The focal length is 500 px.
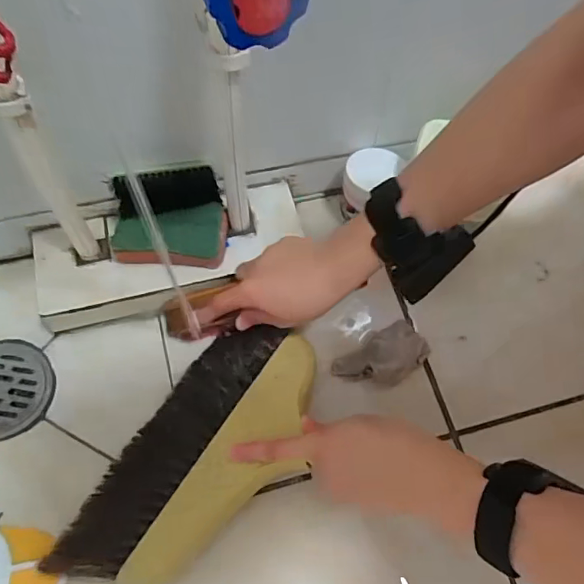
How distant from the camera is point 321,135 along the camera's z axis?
543 mm

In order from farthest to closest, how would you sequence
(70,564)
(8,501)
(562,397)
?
(562,397) > (8,501) > (70,564)

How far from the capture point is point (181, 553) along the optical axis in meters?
0.393

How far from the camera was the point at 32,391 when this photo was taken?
0.495m

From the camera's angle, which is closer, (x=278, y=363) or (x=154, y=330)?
(x=278, y=363)

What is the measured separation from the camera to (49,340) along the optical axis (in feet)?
1.693

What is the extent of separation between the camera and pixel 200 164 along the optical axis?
51.6 cm

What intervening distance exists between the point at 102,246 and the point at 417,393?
1.159 feet

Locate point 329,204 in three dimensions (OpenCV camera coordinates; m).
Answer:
(0.046, -0.100, 0.602)

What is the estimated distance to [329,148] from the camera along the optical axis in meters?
0.557

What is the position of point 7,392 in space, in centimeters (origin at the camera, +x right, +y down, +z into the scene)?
(-28.1, 10.1, 49.5)

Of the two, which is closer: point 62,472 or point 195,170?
point 62,472

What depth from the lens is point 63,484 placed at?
44.7cm

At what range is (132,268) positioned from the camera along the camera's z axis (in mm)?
508

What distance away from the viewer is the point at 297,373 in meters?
0.460

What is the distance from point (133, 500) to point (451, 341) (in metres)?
0.346

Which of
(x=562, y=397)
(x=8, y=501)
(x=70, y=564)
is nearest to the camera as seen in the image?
(x=70, y=564)

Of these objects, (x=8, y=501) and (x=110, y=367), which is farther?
(x=110, y=367)

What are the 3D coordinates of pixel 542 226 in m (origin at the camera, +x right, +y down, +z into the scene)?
(0.305, -0.077, 0.605)

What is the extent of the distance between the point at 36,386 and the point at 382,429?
13.71 inches

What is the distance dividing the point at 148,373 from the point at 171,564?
7.39 inches

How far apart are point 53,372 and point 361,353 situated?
31.2 cm

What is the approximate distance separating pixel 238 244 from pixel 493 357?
29.2 centimetres
